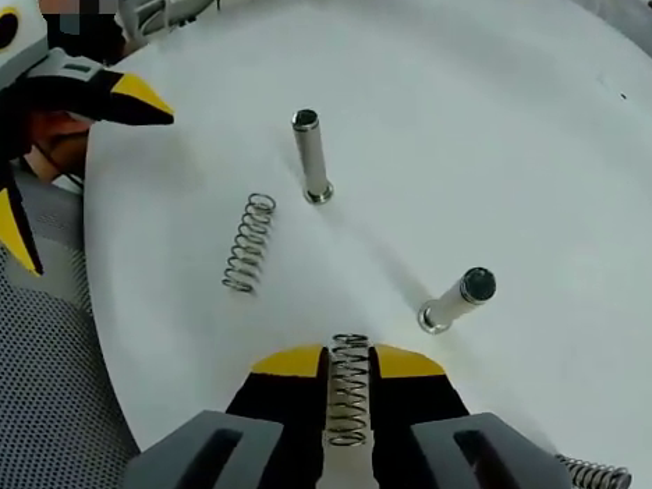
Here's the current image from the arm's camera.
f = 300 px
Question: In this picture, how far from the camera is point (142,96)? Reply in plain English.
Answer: Point (142,96) appears at a camera distance of 13.5 cm.

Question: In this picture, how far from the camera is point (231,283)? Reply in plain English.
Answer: Point (231,283) appears at a camera distance of 14.7 cm.

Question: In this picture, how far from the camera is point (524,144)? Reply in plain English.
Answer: Point (524,144) appears at a camera distance of 17.2 cm.

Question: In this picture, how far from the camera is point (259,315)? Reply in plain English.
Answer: Point (259,315) appears at a camera distance of 14.0 cm.

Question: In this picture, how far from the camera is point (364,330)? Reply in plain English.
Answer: Point (364,330) appears at a camera distance of 13.2 cm.

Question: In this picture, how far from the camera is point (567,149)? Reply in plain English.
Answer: Point (567,149) appears at a camera distance of 16.7 cm.

